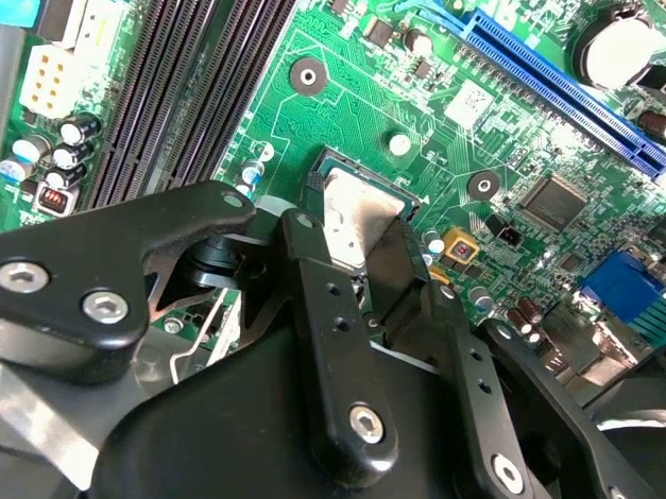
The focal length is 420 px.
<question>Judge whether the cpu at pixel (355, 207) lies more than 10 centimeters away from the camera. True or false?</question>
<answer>true</answer>
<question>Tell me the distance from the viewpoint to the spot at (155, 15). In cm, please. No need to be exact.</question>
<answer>Its depth is about 12 centimeters.</answer>
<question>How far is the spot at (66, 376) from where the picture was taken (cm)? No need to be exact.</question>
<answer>Somewhere near 6 centimeters.</answer>
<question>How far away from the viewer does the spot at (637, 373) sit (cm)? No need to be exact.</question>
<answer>13 centimeters, roughly.</answer>
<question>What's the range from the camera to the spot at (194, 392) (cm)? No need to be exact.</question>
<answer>I'd estimate 6 centimeters.</answer>
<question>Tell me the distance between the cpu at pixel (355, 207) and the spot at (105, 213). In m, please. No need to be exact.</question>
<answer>That's roughly 0.09 meters.</answer>
